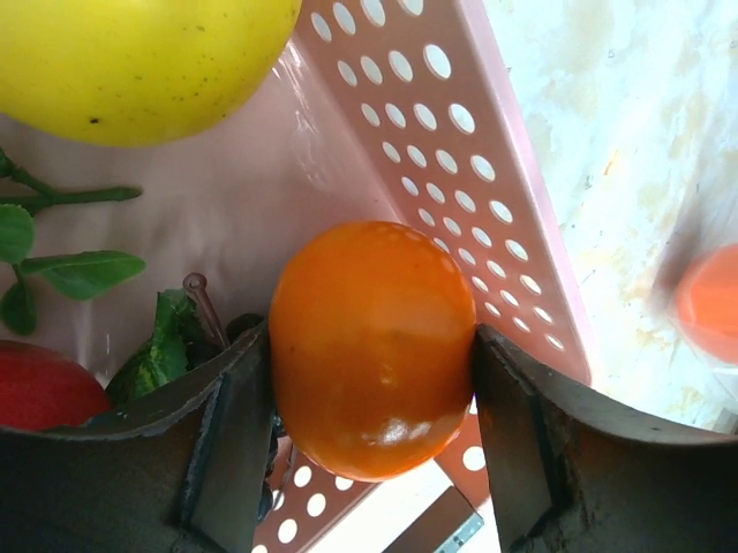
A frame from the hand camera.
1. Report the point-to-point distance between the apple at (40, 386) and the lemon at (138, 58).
Just about 3.4 inches.
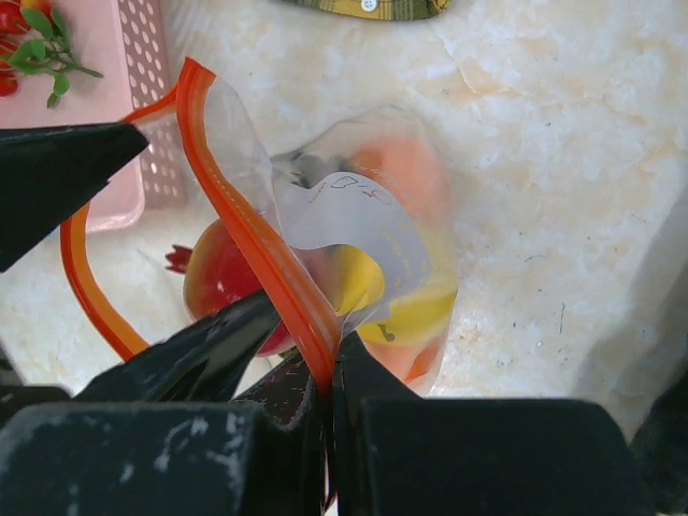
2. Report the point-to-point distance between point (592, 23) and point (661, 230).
Just about 6.8 inches.
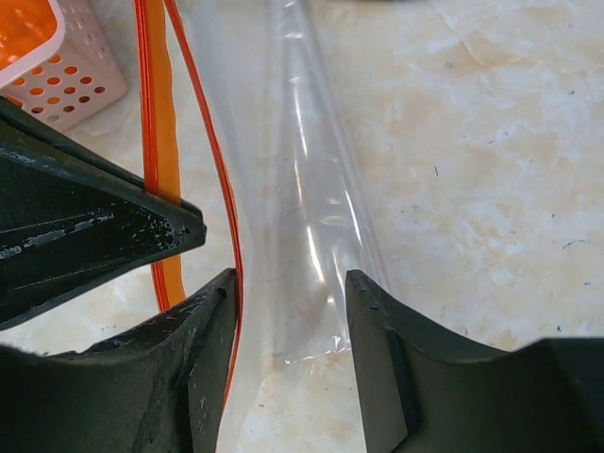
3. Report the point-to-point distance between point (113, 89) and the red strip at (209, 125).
Just about 3.2 inches.
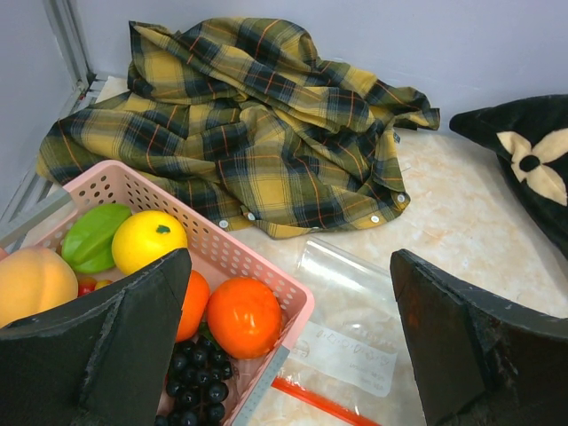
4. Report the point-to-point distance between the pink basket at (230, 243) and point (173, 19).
Just about 16.4 inches.
